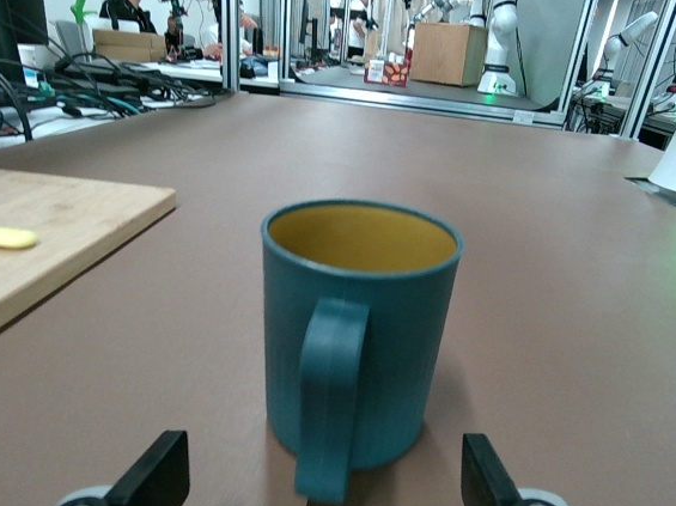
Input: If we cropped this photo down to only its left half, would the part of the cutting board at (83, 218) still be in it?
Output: Yes
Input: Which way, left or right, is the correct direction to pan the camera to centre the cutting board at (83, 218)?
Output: Left
